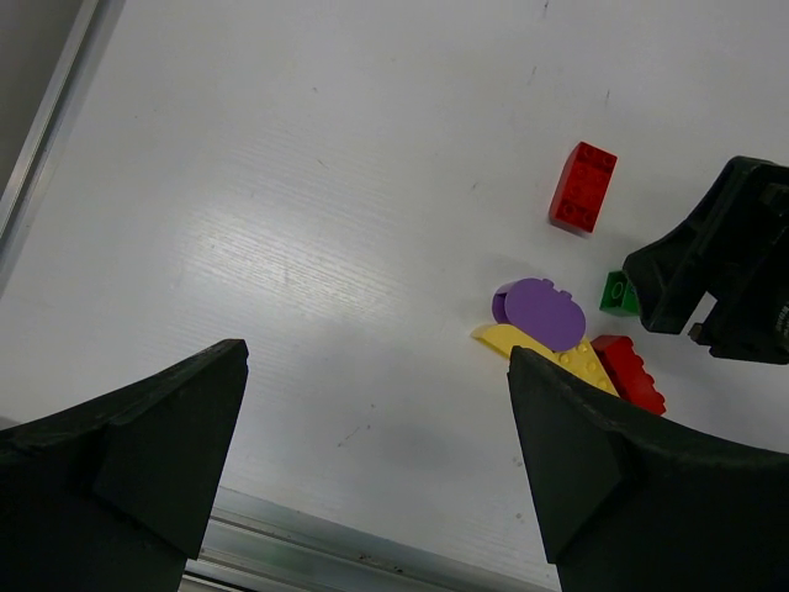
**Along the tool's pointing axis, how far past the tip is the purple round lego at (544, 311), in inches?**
5.1 in

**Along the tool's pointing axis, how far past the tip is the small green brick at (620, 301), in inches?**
5.9 in

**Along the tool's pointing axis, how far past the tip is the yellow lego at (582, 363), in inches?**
4.3 in

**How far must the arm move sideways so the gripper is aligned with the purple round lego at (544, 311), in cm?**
11.0 cm right

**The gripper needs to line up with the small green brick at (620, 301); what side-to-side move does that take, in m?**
0.176 m right

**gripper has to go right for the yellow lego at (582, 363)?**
Yes

